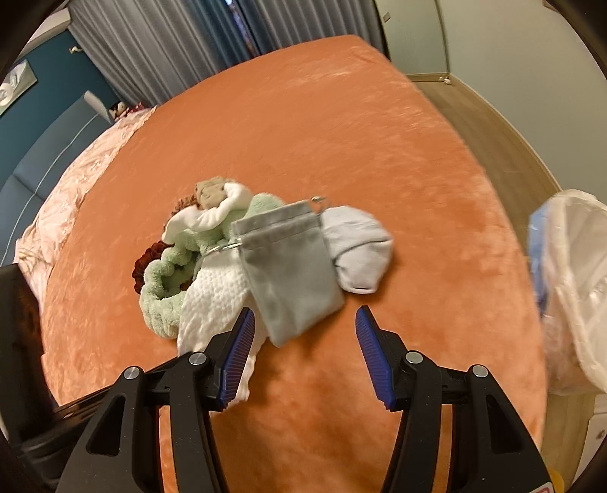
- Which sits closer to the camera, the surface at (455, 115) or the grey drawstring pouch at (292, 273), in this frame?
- the grey drawstring pouch at (292, 273)
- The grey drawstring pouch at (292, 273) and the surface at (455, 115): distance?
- 1.465 m
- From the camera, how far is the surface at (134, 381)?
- 0.061 m
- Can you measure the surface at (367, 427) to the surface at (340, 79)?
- 0.634 m
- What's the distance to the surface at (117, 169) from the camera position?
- 0.735 m
